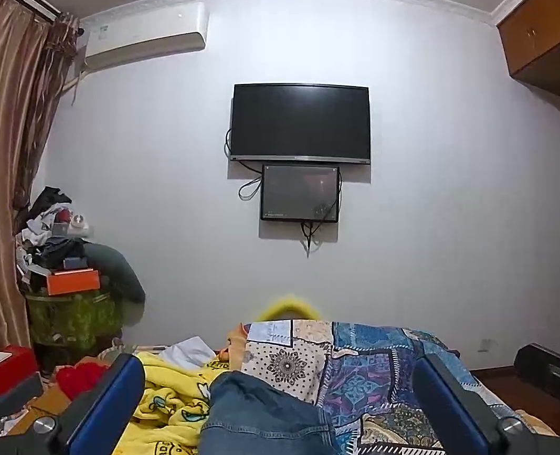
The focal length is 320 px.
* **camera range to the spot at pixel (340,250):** 6 feet
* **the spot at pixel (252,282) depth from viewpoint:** 6 feet
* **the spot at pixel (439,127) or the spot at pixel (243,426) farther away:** the spot at pixel (439,127)
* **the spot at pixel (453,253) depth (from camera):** 5 feet
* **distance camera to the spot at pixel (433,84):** 5 feet
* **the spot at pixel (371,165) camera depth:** 5 feet
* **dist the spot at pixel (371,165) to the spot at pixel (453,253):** 2 feet
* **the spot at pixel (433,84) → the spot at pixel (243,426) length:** 6 feet
